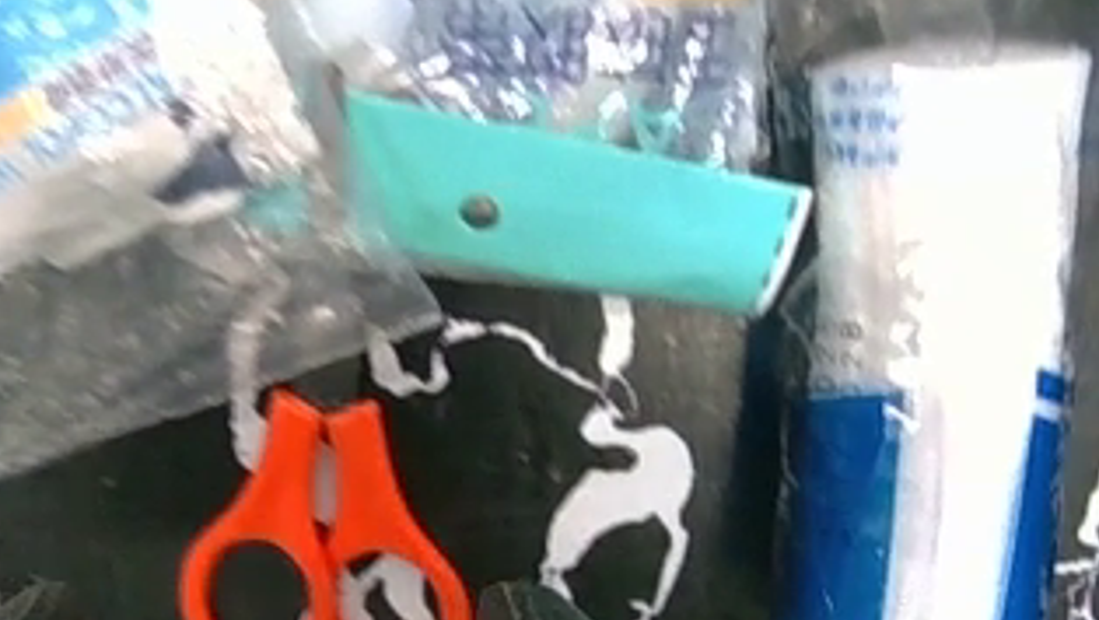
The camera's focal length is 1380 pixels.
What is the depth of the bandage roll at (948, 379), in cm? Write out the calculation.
Actual size: about 2.8 cm
Edges: (810, 370), (1065, 388)
Size in the image = sqrt((1065 - 810)^2 + (388 - 370)^2) = 256 px
Depth = focal length * actual size / size in the image = 1380 * 2.8 / 256 = 15.1 cm
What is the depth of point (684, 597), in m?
0.201
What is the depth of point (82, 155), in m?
0.171
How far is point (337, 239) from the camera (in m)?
0.174
